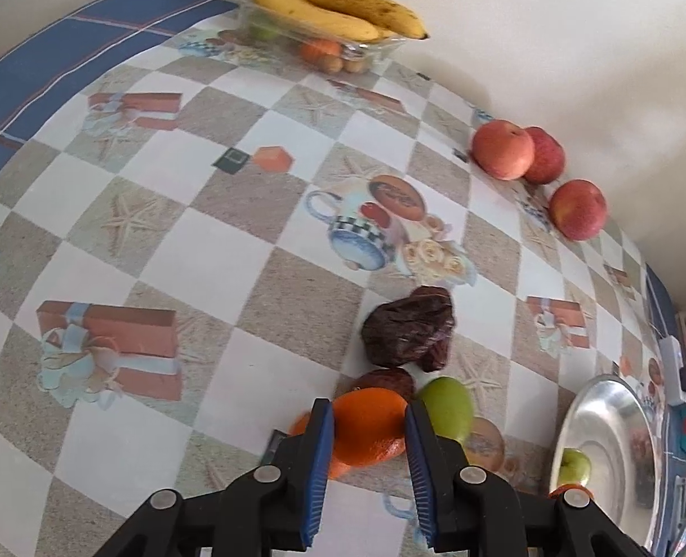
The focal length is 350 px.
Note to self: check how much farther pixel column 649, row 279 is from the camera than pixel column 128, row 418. Looks like 30.4 centimetres.
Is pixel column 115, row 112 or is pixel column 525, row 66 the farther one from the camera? My answer is pixel column 525, row 66.
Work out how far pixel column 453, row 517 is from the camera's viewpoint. I'd estimate 6.1 centimetres.
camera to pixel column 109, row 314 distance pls 15.7 centimetres from the camera.
